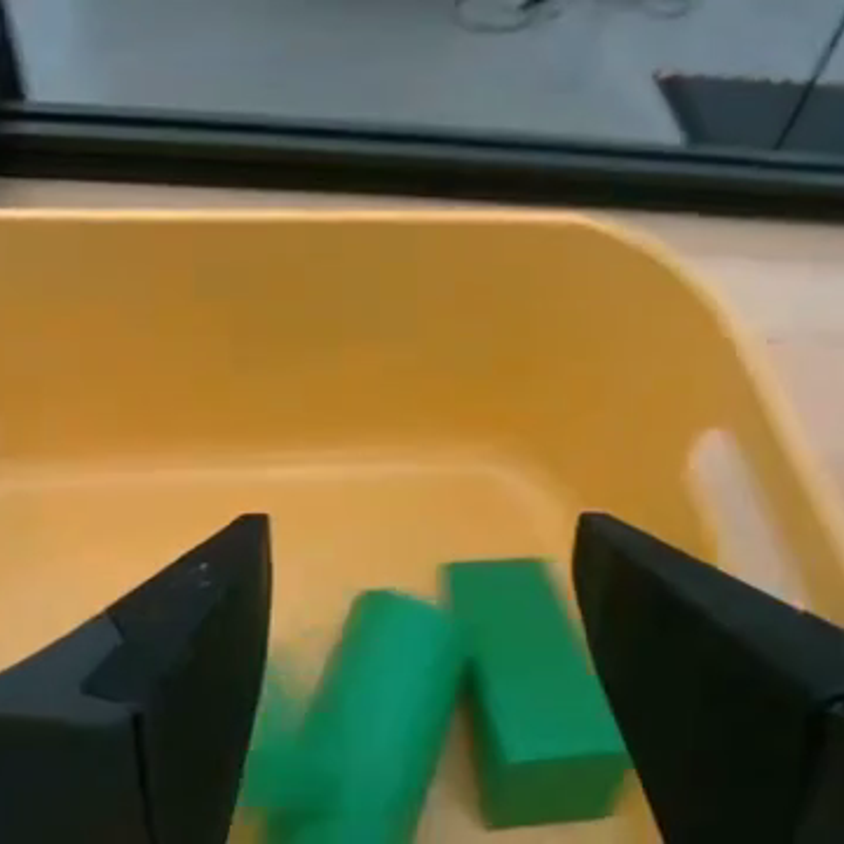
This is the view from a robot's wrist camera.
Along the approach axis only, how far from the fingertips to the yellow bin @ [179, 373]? Approximately 0.089 m.
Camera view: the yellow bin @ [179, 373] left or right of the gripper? Left.
